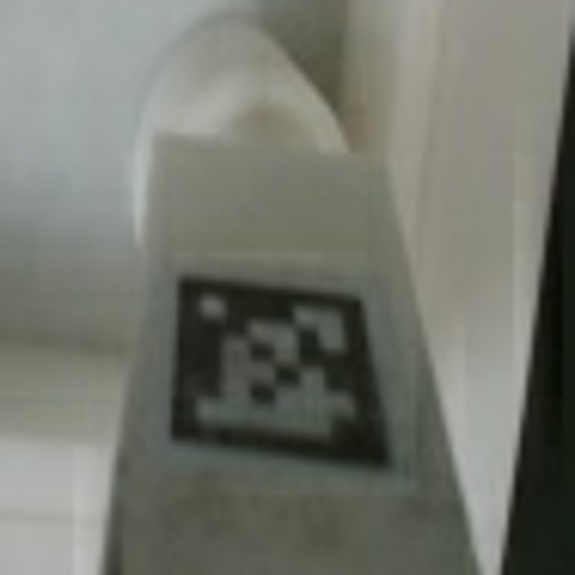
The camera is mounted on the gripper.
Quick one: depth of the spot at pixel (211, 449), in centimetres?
About 8.8 centimetres.

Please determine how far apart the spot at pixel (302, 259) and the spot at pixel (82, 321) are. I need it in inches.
About 2.7 inches.

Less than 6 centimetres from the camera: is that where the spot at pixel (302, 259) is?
No.

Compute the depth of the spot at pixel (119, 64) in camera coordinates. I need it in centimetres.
About 16.0 centimetres.

